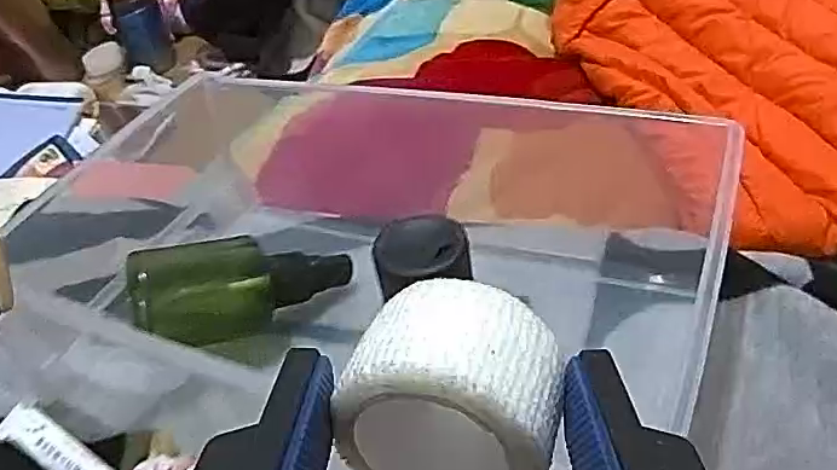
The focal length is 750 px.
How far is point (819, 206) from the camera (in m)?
0.413
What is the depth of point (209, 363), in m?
0.195
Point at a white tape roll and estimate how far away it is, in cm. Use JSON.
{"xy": [452, 382], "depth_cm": 10.4}
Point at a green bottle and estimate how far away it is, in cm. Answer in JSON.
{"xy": [217, 290], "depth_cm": 27.5}
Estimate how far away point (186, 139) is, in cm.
34.9
